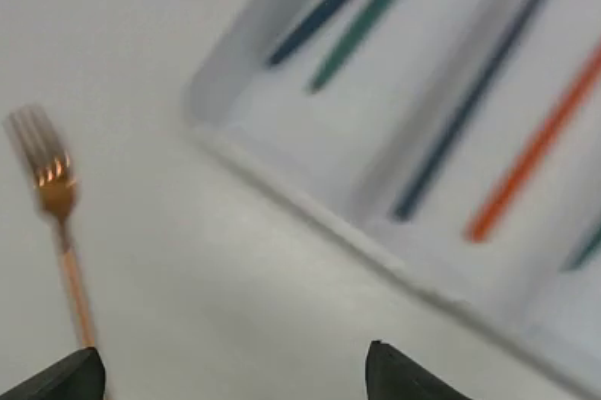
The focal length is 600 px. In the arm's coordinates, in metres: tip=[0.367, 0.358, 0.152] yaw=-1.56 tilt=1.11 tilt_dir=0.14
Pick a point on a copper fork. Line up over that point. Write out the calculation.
Copper fork: pixel (78, 292)
Where the gripper would land: (316, 382)
Offset right in the image ~ -0.117 m
Offset up in the image ~ 0.046 m
Image right, in the arm's axes = (cos(yaw), sin(yaw)) = (cos(-1.56), sin(-1.56)) = (0.011, -1.000)
Image up, in the arm's axes = (-sin(yaw), cos(yaw)) = (1.000, 0.011)
Move = offset right * image right + offset up * image up = -0.117 * (0.011, -1.000) + 0.046 * (1.000, 0.011) = (0.045, 0.118) m
New position = tip + move = (0.367, 0.358) + (0.045, 0.118) = (0.412, 0.476) m
Length of the move = sqrt(0.045**2 + 0.118**2) = 0.126 m
Lined up already (within 0.02 m)? 0.126 >= 0.02, so no
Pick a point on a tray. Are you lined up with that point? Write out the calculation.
Tray: pixel (268, 140)
Where the gripper would land: (316, 382)
Offset right in the image ~ -0.017 m
Offset up in the image ~ 0.111 m
Image right, in the arm's axes = (cos(yaw), sin(yaw)) = (cos(-1.56), sin(-1.56)) = (0.011, -1.000)
Image up, in the arm's axes = (-sin(yaw), cos(yaw)) = (1.000, 0.011)
Move = offset right * image right + offset up * image up = -0.017 * (0.011, -1.000) + 0.111 * (1.000, 0.011) = (0.111, 0.018) m
New position = tip + move = (0.367, 0.358) + (0.111, 0.018) = (0.478, 0.376) m
Length of the move = sqrt(0.111**2 + 0.018**2) = 0.112 m
Lined up (within 0.02 m)? 0.112 >= 0.02, so no
